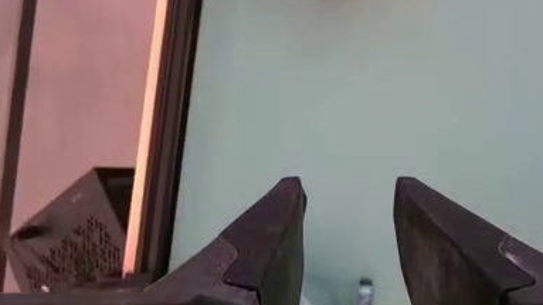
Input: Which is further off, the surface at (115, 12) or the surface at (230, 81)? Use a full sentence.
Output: As for the surface at (115, 12) and the surface at (230, 81), the farther away is the surface at (115, 12).
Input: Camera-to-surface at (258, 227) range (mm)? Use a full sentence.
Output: The surface at (258, 227) has a depth from the camera of 80 millimeters.
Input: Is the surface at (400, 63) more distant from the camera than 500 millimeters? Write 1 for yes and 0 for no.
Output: 0
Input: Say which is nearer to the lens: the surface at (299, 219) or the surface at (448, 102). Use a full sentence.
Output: Comparing the surface at (299, 219) with the surface at (448, 102), the nearer to the camera is the surface at (299, 219).
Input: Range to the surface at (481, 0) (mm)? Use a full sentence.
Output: Along the camera's viewing axis, the surface at (481, 0) is 282 millimeters out.
